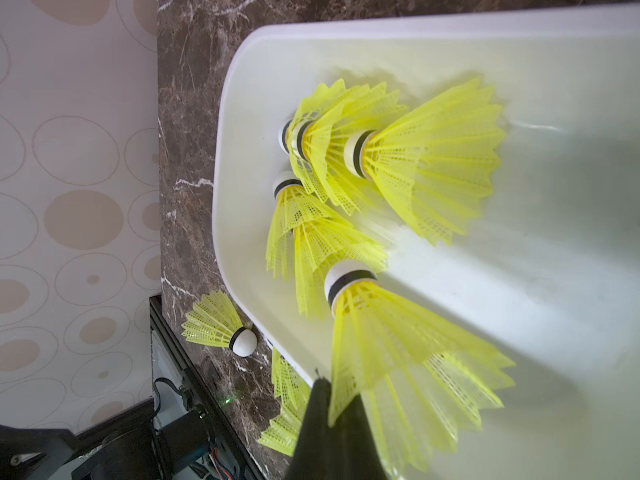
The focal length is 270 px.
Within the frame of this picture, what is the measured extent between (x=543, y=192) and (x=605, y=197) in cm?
2.0

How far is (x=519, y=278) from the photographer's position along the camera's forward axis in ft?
0.417

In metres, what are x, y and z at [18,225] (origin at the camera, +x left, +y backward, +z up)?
(0.474, -0.451, 0.022)

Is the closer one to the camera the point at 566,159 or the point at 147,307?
the point at 566,159

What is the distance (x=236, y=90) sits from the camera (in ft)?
0.619

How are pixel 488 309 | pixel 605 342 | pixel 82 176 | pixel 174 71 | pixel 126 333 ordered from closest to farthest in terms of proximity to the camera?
pixel 605 342 → pixel 488 309 → pixel 174 71 → pixel 82 176 → pixel 126 333

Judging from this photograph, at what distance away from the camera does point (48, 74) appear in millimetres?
417

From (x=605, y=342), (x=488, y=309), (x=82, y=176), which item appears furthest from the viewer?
(x=82, y=176)

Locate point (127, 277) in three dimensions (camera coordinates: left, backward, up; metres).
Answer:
(0.400, -0.584, -0.073)

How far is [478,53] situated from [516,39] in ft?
0.050

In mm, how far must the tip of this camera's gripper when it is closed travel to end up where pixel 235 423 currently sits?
374

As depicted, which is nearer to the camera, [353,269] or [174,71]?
[353,269]

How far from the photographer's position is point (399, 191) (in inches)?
4.94

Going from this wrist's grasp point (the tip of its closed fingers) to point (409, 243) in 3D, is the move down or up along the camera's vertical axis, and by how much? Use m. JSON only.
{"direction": "up", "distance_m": 0.048}

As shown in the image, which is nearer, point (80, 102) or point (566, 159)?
point (566, 159)

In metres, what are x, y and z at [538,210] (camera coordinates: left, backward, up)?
(-0.102, -0.119, 0.013)

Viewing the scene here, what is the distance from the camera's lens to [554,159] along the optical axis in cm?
11.3

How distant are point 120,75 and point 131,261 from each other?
32.4 centimetres

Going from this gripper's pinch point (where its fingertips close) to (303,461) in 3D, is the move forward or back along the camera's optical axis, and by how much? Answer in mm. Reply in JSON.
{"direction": "back", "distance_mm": 33}

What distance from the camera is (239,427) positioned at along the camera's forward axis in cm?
38.3

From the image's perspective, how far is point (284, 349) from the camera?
0.527 feet

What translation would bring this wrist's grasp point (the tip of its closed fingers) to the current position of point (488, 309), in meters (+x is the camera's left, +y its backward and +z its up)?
(-0.084, -0.044, 0.016)

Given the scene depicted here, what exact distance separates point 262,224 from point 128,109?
1.407 ft

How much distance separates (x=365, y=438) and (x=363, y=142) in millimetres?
125

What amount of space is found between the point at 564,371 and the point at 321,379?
0.118 metres

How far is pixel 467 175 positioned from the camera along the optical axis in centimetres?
12.8

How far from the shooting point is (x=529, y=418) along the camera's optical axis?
13.2 centimetres
